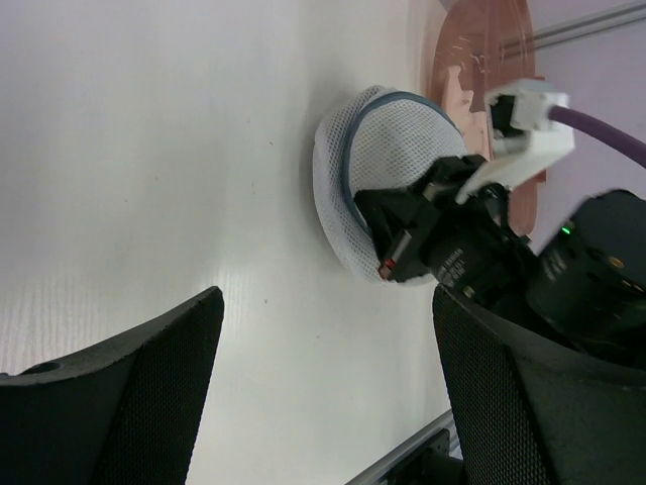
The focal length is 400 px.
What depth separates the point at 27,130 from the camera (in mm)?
205

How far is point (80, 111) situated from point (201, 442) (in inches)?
9.22

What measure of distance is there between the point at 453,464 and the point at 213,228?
0.479 m

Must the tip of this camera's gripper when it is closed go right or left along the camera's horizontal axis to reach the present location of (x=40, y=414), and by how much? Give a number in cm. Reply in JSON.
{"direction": "left", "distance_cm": 3.9}

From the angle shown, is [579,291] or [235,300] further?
[235,300]

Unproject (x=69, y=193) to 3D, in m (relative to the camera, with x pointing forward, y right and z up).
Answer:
(0.220, -0.146, 0.029)

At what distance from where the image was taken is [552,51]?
31.06 inches

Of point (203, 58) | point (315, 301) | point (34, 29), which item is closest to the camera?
point (34, 29)

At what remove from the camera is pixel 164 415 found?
96 mm

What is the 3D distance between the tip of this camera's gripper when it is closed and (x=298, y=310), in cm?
23.0

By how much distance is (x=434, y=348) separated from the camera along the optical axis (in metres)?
0.639

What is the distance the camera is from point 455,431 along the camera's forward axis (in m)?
0.684

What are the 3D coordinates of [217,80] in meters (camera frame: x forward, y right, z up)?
(0.301, -0.085, 0.126)

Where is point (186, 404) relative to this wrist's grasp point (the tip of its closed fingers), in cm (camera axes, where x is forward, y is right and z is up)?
(-3.9, -3.8, -2.6)

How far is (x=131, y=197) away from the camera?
0.248 m

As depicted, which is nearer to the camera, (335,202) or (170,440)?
(170,440)

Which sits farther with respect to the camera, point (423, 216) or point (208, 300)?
point (423, 216)

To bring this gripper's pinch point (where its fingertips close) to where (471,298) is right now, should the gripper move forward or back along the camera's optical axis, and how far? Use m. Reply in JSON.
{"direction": "forward", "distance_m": 0.095}

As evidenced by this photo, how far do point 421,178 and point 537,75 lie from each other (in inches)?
28.31

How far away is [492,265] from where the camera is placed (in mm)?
241

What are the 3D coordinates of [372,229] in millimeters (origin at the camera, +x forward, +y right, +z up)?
(333, 37, 12)

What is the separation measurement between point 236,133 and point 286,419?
254mm

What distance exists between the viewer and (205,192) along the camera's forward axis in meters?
0.292

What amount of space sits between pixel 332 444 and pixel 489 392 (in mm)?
366

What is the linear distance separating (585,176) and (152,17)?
2.544ft

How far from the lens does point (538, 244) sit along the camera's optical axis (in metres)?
0.785

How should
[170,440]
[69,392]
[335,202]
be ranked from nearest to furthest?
[69,392]
[170,440]
[335,202]
